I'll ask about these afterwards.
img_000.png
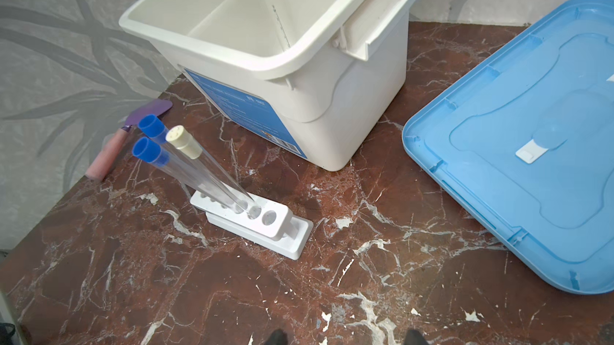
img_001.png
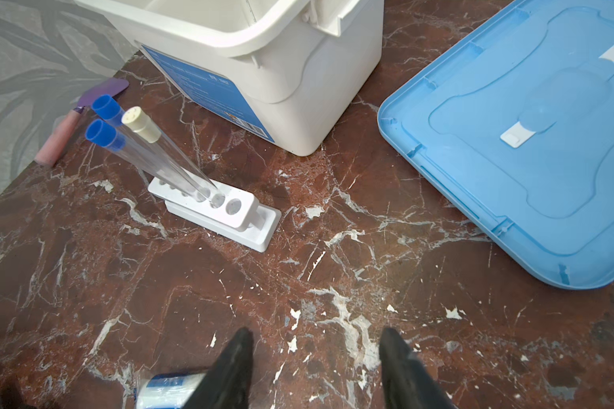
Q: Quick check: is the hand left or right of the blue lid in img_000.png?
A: Right.
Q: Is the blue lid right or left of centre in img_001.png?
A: Left.
